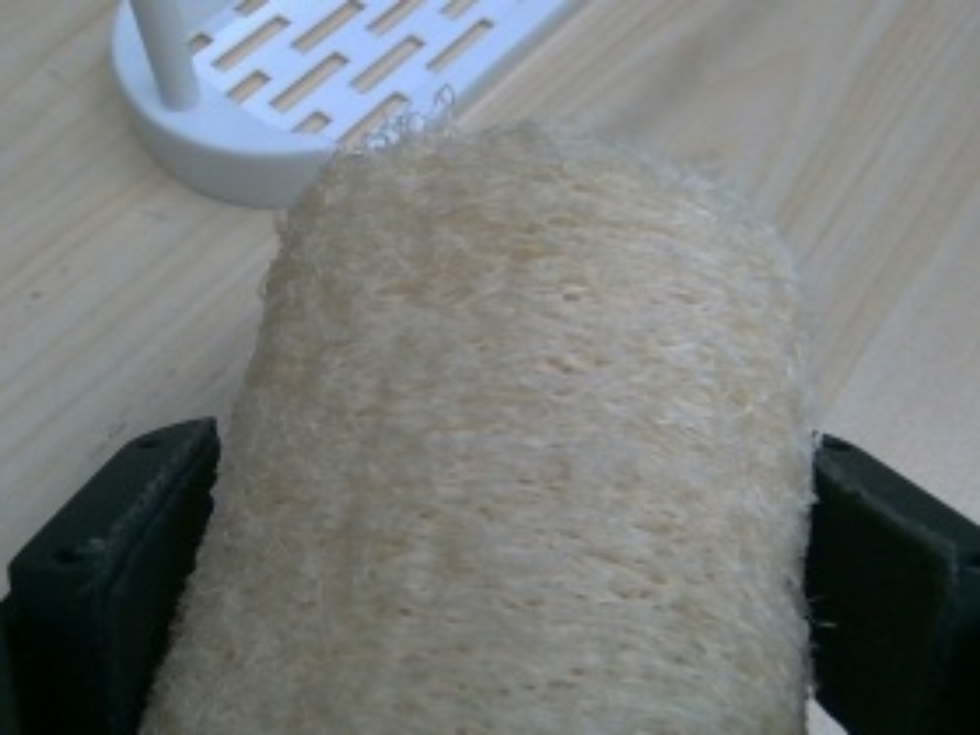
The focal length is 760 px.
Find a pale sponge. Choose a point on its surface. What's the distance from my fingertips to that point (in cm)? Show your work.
Where the fingertips would meet: pixel (478, 470), depth: about 11.4 cm
Pale sponge: pixel (488, 656), depth: about 5.5 cm
Forward = object depth - fingertip depth = 5.5 - 11.4 = -5.9 cm
Right of the fingertips: about -0.4 cm
Down from the fingertips: about 1.0 cm
Distance = sqrt(forward^2 + right^2 + down^2) = sqrt((-5.9)^2 + (-0.4)^2 + 1.0^2) = 6.0 cm
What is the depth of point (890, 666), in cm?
7.2
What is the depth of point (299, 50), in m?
0.17
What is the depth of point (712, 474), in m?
0.06
